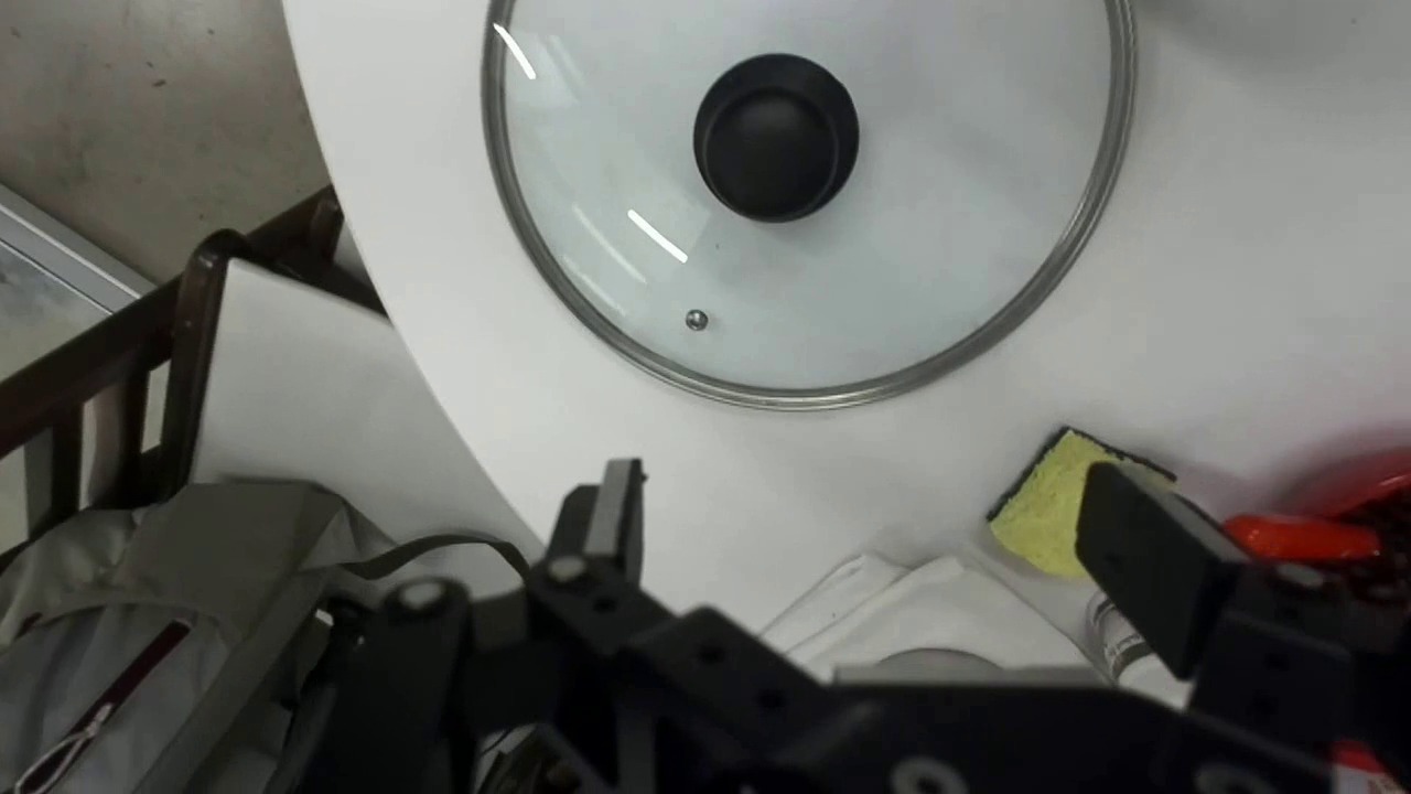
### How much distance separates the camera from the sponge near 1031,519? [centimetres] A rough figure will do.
36cm

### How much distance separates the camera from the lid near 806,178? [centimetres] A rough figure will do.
28cm

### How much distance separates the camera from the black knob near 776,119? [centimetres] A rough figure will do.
27cm

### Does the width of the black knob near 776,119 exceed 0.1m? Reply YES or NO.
NO

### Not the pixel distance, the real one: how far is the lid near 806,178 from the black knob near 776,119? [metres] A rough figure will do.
0.02m

